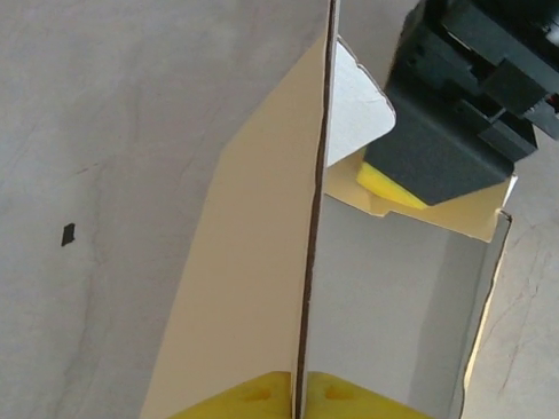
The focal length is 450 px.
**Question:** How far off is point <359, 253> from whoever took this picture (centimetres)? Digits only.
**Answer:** 25.8

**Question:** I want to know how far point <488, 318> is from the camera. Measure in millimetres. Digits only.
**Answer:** 234

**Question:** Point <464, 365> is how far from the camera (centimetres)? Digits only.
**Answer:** 23.0

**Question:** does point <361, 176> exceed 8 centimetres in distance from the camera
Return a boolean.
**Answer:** true

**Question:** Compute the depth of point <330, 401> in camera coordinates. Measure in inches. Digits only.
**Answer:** 2.9

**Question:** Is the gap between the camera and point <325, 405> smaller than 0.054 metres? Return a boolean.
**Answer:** false

